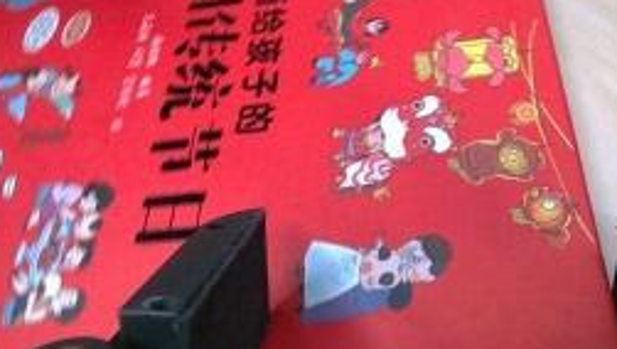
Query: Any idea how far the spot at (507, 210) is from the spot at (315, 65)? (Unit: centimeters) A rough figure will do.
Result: Approx. 6 cm
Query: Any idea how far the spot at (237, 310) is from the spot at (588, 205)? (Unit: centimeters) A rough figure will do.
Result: Approx. 6 cm
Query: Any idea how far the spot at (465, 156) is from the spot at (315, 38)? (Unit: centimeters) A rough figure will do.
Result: Approx. 6 cm
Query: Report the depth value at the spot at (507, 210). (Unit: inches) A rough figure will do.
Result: Approx. 4 in
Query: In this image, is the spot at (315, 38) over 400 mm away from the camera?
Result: Nope
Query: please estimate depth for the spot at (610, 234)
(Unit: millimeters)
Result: Approx. 91 mm
